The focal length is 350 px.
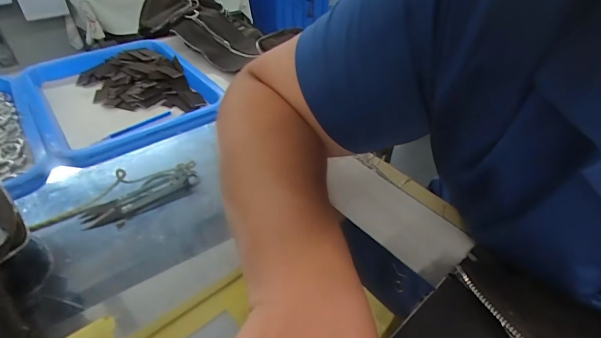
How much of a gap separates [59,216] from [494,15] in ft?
1.262

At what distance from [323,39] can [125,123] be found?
325 millimetres

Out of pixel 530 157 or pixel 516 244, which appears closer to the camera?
pixel 530 157

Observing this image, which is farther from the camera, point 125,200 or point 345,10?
point 125,200

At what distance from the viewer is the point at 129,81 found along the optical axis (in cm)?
54.2

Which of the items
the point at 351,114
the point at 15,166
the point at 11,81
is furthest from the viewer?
the point at 11,81

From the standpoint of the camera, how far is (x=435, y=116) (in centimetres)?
25.1

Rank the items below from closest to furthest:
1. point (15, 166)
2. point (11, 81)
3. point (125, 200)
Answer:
1. point (125, 200)
2. point (15, 166)
3. point (11, 81)

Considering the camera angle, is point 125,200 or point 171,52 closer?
point 125,200

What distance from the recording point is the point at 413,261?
0.329m

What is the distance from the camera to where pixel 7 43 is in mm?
1977

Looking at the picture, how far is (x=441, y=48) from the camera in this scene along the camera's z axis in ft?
0.720

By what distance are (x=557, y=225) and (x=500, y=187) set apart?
4.5 centimetres

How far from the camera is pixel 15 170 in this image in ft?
1.298

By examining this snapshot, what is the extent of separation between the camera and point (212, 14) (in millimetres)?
688

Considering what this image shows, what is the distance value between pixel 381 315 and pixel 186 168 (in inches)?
9.37

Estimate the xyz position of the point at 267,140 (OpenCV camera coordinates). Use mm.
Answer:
(-26, -22, 275)

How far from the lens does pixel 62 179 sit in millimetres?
369

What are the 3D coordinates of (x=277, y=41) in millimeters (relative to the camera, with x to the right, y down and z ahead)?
(-34, -190, 521)

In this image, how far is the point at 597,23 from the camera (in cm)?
18.0

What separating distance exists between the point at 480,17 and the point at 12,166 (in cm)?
48.2

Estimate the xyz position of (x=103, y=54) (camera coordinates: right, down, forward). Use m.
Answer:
(-0.329, -0.191, 0.587)

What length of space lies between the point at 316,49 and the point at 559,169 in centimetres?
19.5
